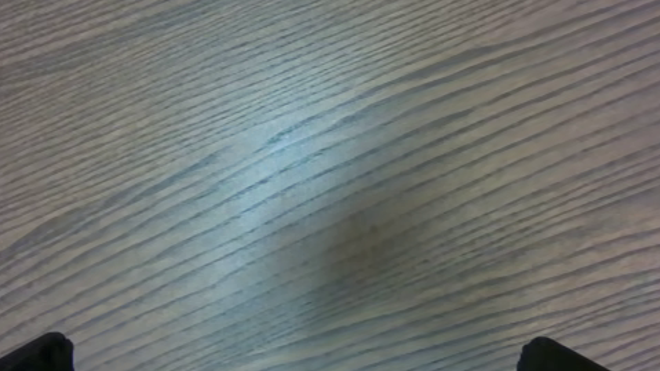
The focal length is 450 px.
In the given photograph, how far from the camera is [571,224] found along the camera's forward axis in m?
0.264

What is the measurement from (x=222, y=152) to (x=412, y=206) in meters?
0.116

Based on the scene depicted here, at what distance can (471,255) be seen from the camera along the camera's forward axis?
0.865 feet

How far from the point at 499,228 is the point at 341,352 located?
0.387ft

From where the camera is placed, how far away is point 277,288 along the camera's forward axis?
263 mm

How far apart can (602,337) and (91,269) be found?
1.003ft

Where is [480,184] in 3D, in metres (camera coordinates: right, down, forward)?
(0.087, -0.001, 0.263)

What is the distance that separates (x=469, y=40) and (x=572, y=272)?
0.481 ft

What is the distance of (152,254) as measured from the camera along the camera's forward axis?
0.864 ft

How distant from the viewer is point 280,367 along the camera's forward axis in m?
0.264

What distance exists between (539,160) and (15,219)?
316mm

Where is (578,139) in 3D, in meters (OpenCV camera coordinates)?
(0.142, -0.026, 0.263)

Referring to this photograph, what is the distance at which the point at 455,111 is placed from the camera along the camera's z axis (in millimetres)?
263

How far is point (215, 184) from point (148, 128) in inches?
2.07

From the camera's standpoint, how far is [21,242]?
263 mm

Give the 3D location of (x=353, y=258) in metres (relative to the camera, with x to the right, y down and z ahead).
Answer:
(0.013, 0.043, 0.263)

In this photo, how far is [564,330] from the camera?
26.4 centimetres

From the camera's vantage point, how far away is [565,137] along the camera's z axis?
10.37 inches
